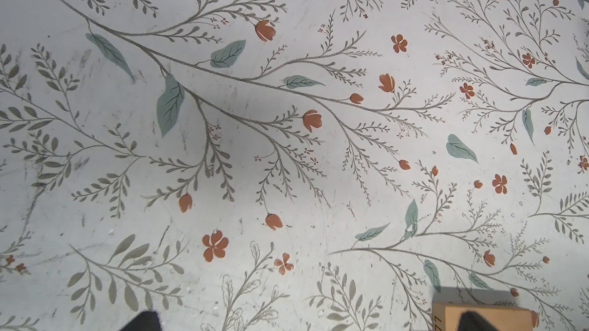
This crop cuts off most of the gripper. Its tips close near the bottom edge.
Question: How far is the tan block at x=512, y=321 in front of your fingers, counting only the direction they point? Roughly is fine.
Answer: 8 cm

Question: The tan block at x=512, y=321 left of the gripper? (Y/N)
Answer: N

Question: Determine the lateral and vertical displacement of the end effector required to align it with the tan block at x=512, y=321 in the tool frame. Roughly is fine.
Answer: right by 15 cm, down by 11 cm

